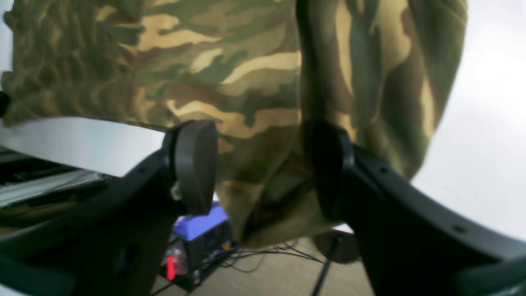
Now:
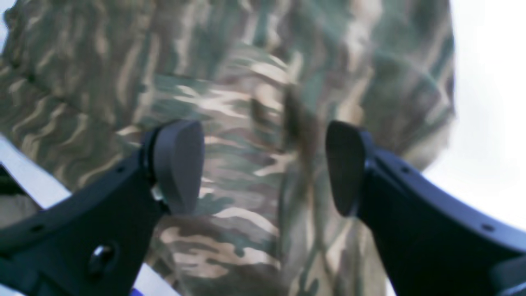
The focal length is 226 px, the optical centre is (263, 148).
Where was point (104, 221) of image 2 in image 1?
on the gripper
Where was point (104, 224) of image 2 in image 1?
on the gripper
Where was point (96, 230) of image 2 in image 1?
on the gripper
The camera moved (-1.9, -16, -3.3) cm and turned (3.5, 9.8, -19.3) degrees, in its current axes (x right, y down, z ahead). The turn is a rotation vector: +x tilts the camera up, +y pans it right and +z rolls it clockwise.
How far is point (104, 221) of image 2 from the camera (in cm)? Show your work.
In image 1: it moves with the camera, so can't triangulate
Depth by eye ≈ 5.9 cm
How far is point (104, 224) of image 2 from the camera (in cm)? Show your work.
In image 1: it moves with the camera, so can't triangulate
Depth by eye ≈ 5.9 cm
